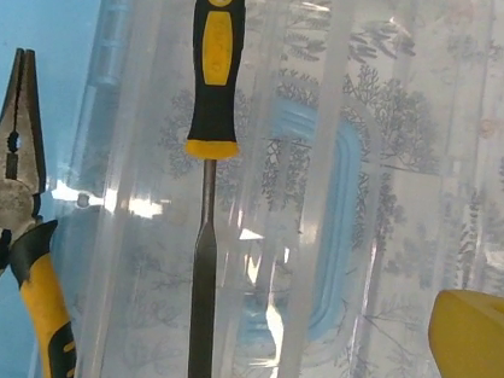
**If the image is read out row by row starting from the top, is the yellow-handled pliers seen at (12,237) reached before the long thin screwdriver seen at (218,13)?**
No.

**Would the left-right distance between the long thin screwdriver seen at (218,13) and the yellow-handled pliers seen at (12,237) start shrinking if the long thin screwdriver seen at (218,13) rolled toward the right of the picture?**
No.

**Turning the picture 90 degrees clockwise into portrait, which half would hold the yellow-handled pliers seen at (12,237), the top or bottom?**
Top.

